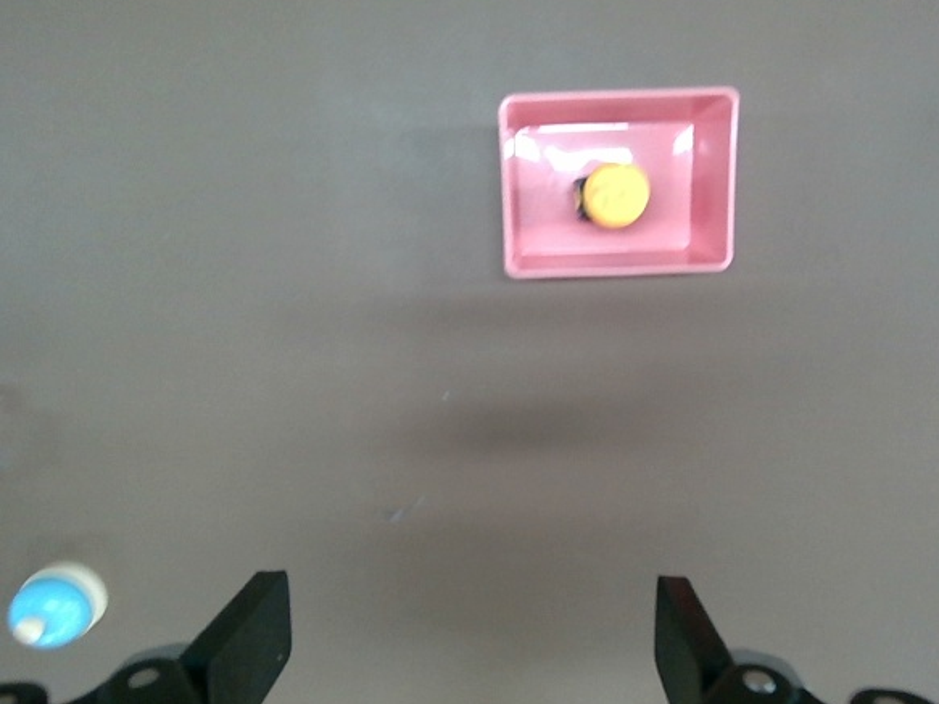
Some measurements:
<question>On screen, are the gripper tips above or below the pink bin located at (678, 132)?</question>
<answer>below</answer>
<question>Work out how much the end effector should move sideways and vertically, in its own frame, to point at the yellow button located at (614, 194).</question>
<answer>right by 3 in; up by 5 in</answer>
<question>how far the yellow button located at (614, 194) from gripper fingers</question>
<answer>11 in</answer>
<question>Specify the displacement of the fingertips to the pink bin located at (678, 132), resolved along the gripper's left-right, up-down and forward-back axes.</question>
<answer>right by 5 in; up by 8 in; forward by 12 in</answer>
